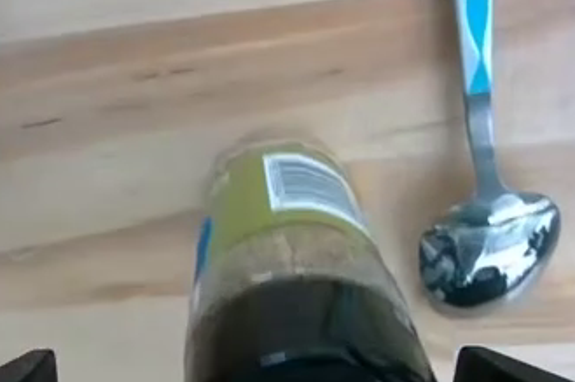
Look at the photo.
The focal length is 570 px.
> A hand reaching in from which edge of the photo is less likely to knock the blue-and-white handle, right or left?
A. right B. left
B
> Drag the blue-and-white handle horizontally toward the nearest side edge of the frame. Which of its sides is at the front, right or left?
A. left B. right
B
